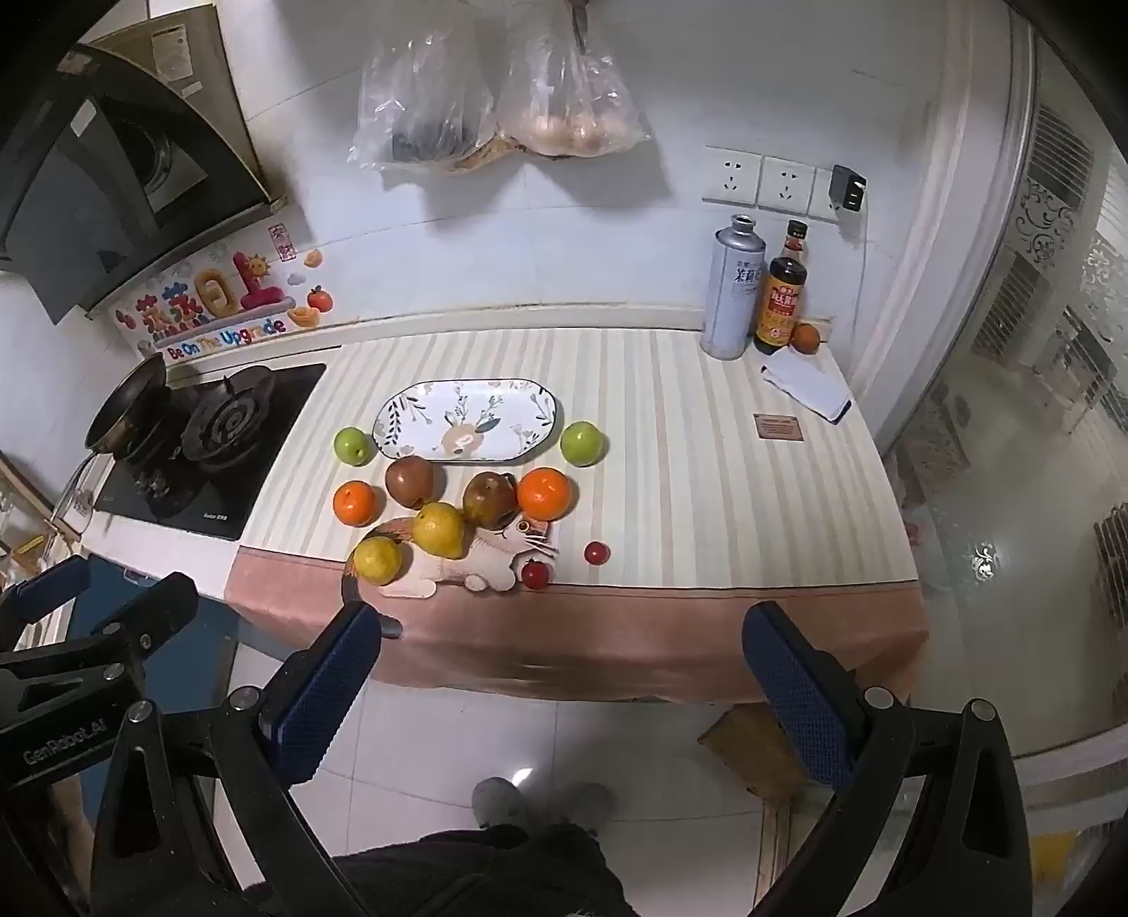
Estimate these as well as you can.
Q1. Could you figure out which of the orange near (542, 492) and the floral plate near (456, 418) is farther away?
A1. The floral plate

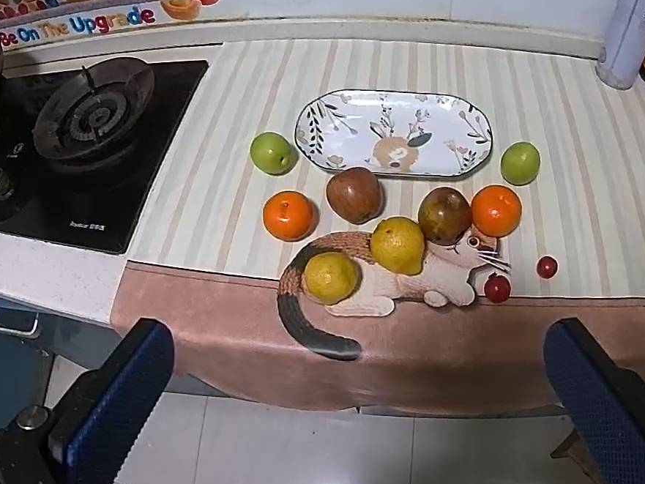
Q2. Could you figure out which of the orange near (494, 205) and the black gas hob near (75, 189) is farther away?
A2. The black gas hob

